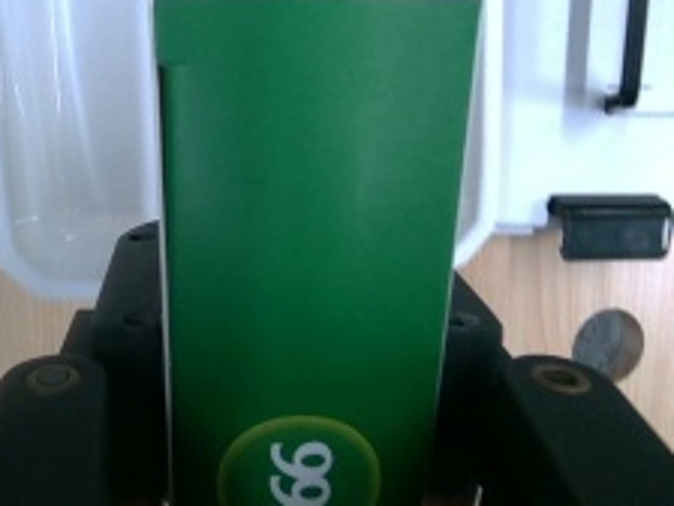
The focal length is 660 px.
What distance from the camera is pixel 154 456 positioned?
8.0cm

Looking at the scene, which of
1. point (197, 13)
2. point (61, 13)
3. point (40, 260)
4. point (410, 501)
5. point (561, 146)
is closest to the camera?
point (197, 13)

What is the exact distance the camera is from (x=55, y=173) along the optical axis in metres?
0.310

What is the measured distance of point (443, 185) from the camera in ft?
0.228

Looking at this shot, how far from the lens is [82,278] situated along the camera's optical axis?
0.215 meters

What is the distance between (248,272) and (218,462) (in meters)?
0.023

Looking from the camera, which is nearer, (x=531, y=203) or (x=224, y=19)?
(x=224, y=19)

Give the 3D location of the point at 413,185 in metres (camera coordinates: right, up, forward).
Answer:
(0.007, 0.007, 0.069)

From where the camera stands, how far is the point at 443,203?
0.230 feet

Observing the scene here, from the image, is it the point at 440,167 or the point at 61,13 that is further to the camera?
the point at 61,13

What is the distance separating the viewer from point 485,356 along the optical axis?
84 millimetres

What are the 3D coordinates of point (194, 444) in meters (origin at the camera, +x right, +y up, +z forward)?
(-0.016, -0.022, 0.073)

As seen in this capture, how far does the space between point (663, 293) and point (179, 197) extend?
1.429 feet

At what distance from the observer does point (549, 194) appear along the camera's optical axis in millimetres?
373

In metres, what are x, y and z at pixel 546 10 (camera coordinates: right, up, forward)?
(0.103, 0.123, 0.353)

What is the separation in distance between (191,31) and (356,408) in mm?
44

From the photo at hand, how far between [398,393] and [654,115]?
360 millimetres

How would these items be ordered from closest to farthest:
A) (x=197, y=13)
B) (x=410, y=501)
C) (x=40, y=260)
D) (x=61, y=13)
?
1. (x=197, y=13)
2. (x=410, y=501)
3. (x=40, y=260)
4. (x=61, y=13)

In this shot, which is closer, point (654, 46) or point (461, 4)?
point (461, 4)

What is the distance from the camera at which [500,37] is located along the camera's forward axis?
34.0cm

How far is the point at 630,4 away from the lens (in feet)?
1.164

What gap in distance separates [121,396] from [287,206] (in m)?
0.033

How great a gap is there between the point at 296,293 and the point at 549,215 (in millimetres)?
332
